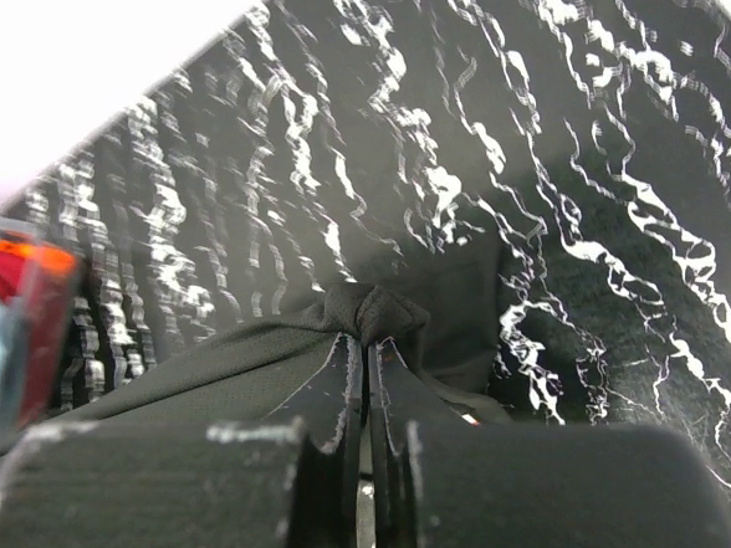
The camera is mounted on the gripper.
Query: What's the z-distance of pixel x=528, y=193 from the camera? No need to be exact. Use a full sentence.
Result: The z-distance from the camera to pixel x=528, y=193 is 424 millimetres.
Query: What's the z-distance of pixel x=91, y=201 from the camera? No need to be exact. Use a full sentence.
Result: The z-distance from the camera to pixel x=91, y=201 is 696 millimetres.
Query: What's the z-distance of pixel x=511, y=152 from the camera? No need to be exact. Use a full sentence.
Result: The z-distance from the camera to pixel x=511, y=152 is 438 millimetres.
